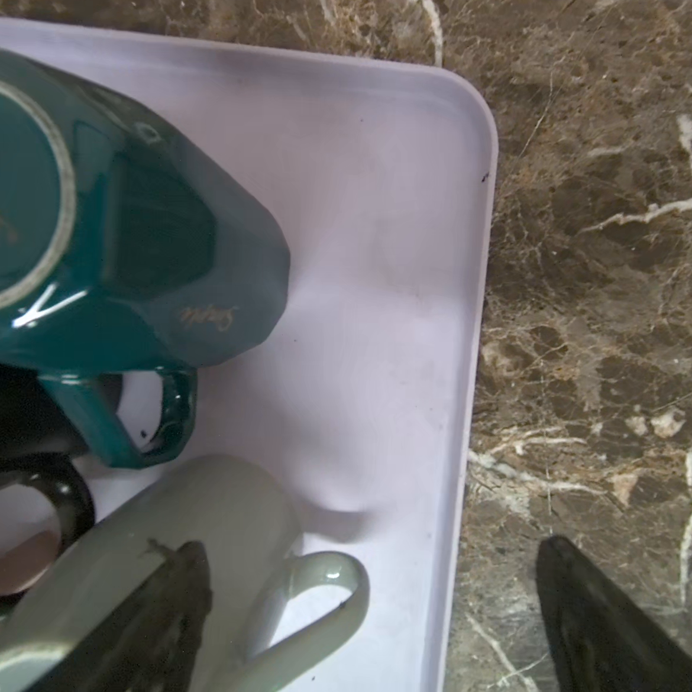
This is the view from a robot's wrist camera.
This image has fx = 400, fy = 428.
[request] With the camera's rightward direction counted as positive, is the sideways correction the gripper needs to line up with the dark green mug positive or negative?
[reply] negative
[request] Would a rightward sideways sweep of the gripper, in the camera's view, be the direction that could clip the dark green mug?
[reply] no
